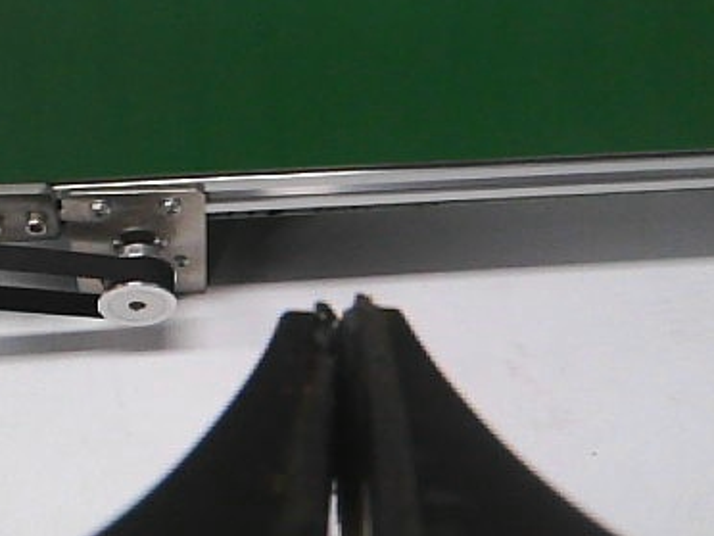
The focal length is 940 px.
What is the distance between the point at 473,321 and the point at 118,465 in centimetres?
14.8

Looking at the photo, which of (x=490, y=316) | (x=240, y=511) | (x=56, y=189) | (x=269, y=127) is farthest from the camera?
(x=490, y=316)

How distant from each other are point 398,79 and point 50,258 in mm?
146

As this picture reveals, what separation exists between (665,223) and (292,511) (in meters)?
0.385

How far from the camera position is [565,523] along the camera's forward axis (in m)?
0.073

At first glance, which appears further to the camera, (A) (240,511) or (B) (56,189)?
(B) (56,189)

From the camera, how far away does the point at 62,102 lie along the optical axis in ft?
1.130

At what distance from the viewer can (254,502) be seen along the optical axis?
0.075 m

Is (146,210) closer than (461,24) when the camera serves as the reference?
Yes

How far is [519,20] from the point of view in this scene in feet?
1.277

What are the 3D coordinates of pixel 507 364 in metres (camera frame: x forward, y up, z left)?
(0.382, -0.037, -0.060)

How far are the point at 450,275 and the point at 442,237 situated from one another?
0.066 ft

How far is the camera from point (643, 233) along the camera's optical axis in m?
0.424

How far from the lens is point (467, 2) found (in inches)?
15.47

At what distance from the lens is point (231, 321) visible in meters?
0.381

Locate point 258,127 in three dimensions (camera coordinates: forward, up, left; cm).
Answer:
(34.6, 5.2, 3.7)

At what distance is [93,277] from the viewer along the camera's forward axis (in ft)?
1.085

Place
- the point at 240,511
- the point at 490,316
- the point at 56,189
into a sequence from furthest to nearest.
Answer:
1. the point at 490,316
2. the point at 56,189
3. the point at 240,511

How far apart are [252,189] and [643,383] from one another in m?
0.173

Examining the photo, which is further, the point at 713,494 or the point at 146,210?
the point at 713,494

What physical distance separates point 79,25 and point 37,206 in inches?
3.44

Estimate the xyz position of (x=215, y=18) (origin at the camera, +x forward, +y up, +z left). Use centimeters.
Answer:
(37.6, 10.2, 5.8)

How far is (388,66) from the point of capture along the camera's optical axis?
14.52 inches
